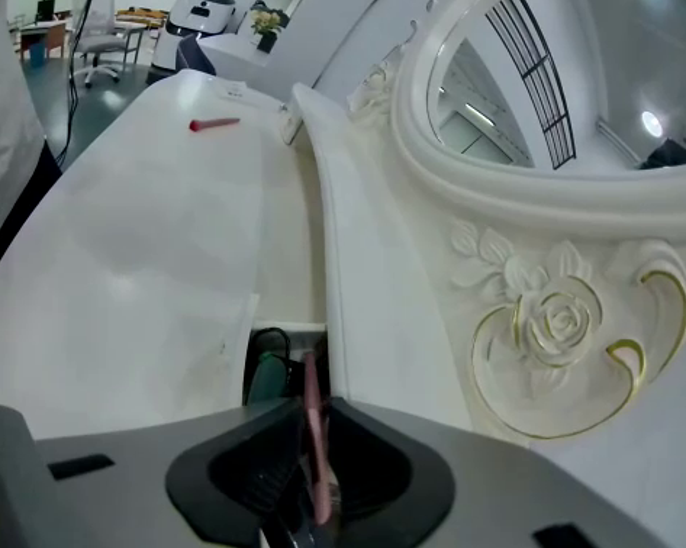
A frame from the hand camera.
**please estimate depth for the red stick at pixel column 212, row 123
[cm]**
Depth: 30.0 centimeters.

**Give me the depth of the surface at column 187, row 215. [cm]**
Roughly 19.9 centimeters from the viewpoint.

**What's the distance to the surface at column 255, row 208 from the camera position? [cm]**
26.7 centimeters.

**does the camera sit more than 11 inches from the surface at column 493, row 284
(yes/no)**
No

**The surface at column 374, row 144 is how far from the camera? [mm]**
I'd say 365 millimeters.

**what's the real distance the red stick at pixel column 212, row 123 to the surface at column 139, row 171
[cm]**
Roughly 18.0 centimeters.

